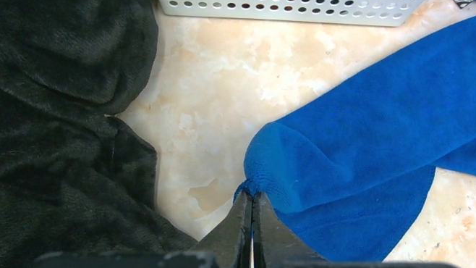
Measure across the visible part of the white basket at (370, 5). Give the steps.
Physical span ≈ 26.4 cm
Opposite edges: (161, 5), (417, 5)
Span in the image = 417 − 161 = 256 px
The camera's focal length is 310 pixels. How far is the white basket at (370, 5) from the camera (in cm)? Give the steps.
Distance = focal length × physical span / span in the image = 310 × 26.4 / 256 = 32.0 cm
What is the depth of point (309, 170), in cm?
29.0
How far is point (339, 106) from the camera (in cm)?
32.2
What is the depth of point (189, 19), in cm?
34.2
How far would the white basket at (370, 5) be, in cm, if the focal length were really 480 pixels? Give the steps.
Distance = focal length × physical span / span in the image = 480 × 26.4 / 256 = 49.5 cm
